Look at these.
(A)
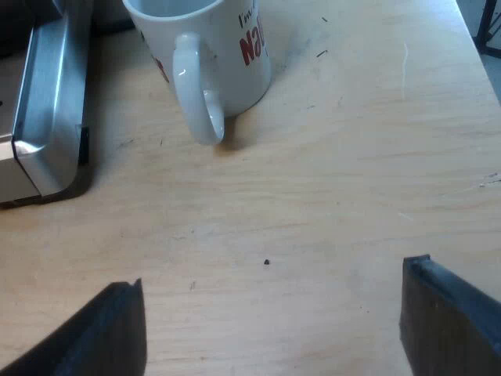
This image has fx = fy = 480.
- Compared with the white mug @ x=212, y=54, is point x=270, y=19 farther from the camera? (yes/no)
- yes
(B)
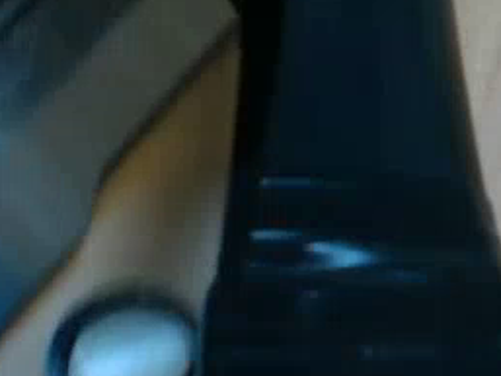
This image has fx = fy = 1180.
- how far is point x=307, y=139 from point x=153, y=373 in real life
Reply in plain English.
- 3.0 in
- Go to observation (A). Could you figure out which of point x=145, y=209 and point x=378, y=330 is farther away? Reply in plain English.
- My answer is point x=145, y=209.
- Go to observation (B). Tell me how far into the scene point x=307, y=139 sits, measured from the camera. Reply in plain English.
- I'd say 4.3 in.
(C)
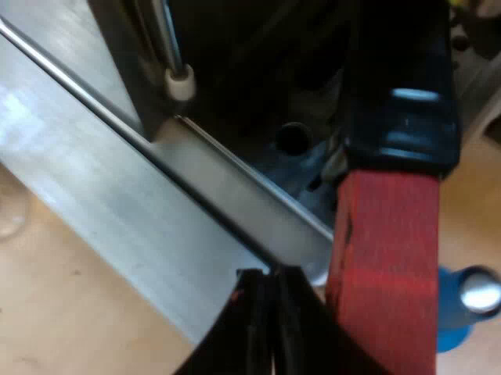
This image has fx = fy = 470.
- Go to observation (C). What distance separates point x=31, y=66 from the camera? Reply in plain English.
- 10.5 in from the camera.
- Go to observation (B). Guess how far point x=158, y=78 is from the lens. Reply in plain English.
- Roughly 9.7 in from the viewpoint.
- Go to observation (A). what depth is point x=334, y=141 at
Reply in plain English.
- Approximately 12.6 in.
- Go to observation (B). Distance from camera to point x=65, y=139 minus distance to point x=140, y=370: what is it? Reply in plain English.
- The gap is 2.0 in.
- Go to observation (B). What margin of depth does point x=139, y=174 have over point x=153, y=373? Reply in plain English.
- by 3.9 in
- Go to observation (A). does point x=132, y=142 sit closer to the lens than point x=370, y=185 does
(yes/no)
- no
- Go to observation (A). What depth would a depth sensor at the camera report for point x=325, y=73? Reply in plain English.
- Its depth is about 13.8 in.
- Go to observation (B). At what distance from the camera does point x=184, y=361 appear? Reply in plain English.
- It's roughly 7.0 in from the lens.
